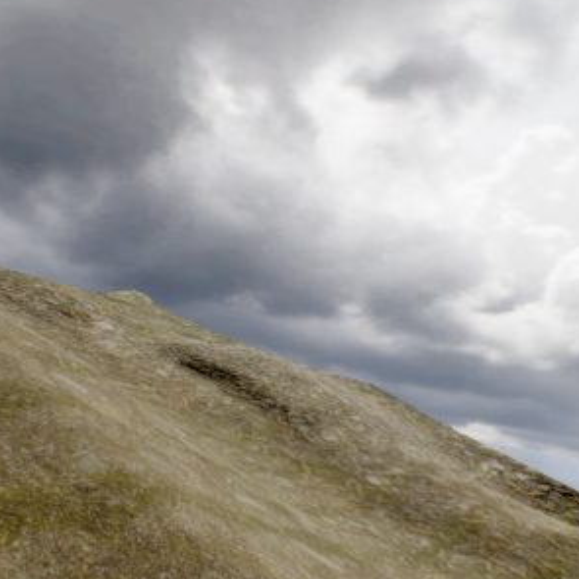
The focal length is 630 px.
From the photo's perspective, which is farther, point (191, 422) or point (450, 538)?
point (191, 422)

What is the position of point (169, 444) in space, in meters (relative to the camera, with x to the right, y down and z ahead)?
(-2.85, 3.66, 14.23)

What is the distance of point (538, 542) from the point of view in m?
23.8

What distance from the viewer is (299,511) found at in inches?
730

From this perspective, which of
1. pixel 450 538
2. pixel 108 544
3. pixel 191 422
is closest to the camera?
pixel 108 544

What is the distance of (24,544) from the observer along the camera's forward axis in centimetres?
742

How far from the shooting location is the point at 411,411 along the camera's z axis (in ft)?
173

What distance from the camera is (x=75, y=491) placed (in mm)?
8873

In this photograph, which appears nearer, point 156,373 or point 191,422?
point 191,422

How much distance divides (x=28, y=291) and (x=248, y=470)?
960 inches

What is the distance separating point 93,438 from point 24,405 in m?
1.38

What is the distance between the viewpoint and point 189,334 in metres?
57.4

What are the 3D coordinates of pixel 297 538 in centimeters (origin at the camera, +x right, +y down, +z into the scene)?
(10, 558, 1381)

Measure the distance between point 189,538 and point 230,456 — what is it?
14.5 m

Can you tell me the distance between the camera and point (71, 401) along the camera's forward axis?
1211cm

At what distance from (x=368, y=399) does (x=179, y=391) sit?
22.5 meters

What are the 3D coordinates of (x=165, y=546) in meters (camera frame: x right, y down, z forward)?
(-1.75, 3.60, 8.42)

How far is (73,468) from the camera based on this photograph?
31.0 ft

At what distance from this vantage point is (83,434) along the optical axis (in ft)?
34.7

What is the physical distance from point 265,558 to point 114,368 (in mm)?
22056

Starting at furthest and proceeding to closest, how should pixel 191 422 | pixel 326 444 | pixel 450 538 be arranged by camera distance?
pixel 326 444 > pixel 191 422 > pixel 450 538

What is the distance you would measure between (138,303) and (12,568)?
6153 cm
